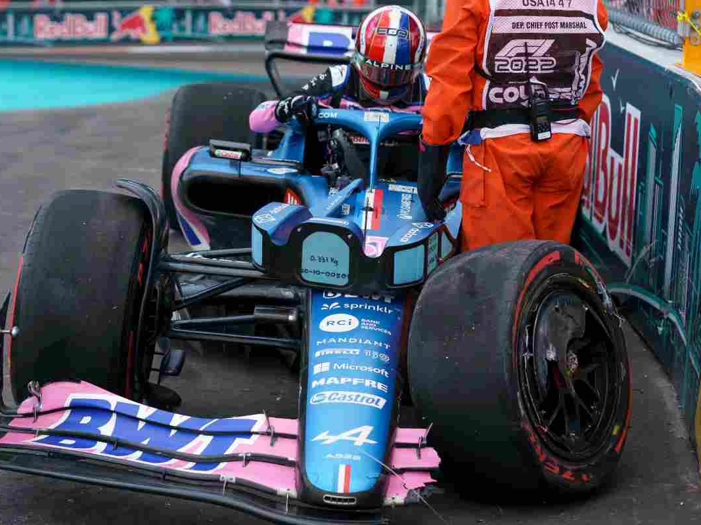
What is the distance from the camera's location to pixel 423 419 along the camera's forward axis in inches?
316

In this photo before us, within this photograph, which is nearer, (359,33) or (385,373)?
(385,373)

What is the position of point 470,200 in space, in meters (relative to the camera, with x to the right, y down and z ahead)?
(0.49, -0.25, 10.12)

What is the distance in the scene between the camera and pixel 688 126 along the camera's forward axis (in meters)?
10.6

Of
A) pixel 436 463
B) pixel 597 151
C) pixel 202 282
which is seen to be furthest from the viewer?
pixel 597 151

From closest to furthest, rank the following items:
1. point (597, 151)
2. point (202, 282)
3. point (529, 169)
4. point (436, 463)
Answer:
point (436, 463)
point (529, 169)
point (202, 282)
point (597, 151)

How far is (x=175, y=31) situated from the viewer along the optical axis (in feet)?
129

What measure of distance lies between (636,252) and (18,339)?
4.76 metres

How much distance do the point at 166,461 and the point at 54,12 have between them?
30.9 meters

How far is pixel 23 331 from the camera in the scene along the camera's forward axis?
8830 mm

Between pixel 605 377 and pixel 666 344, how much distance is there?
93.1 inches

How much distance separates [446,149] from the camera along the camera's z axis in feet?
32.4

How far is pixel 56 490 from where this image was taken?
8761mm

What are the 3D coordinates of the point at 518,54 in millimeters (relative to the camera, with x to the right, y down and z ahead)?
(665, -825, 9894)

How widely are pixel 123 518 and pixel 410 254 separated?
1.46m

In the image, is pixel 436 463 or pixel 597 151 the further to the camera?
pixel 597 151

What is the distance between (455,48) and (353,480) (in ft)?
8.62

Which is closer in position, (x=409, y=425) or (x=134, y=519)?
(x=134, y=519)

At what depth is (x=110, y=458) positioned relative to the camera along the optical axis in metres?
7.88

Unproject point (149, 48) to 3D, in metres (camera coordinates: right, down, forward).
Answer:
(-3.18, -3.38, 39.39)

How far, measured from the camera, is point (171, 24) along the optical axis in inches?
1548

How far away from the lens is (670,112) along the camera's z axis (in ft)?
37.7

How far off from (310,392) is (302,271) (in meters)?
0.91
